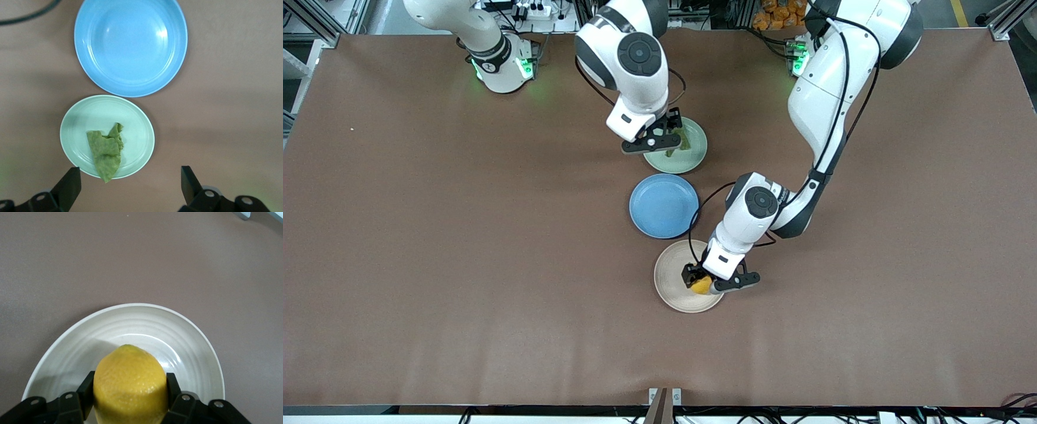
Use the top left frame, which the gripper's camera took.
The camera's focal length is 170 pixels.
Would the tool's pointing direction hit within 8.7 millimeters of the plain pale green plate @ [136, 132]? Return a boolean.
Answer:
False
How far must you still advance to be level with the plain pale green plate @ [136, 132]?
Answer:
The plain pale green plate @ [136, 132] is 21.0 centimeters ahead.
